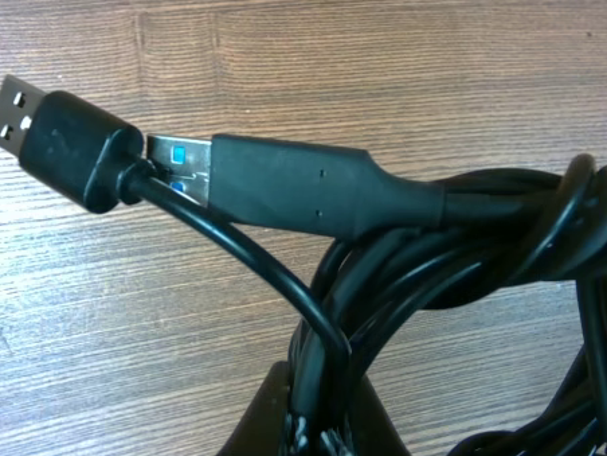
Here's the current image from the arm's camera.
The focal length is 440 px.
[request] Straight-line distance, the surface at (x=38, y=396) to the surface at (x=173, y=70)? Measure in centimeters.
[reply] 16.2 cm.
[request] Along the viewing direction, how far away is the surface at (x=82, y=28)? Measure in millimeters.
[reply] 211 mm.
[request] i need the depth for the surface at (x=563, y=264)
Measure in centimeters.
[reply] 6.8 cm.
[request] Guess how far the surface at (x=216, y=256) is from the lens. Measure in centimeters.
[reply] 21.2 cm.
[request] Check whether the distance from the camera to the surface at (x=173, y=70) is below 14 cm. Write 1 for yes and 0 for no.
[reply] 0
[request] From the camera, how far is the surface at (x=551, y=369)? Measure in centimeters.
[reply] 23.6 cm.
